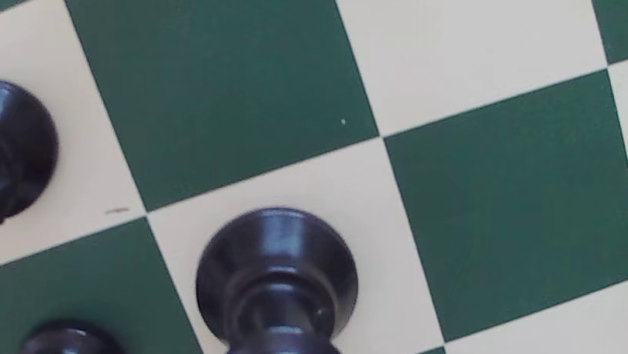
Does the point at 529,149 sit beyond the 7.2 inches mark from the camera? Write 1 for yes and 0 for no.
0
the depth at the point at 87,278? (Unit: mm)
Somewhere near 145 millimetres.
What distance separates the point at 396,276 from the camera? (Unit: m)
0.147 metres or so.
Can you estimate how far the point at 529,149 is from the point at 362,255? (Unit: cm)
3.0 centimetres or so.
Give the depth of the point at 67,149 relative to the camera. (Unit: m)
It's roughly 0.137 metres from the lens.
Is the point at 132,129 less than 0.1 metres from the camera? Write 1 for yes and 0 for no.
0
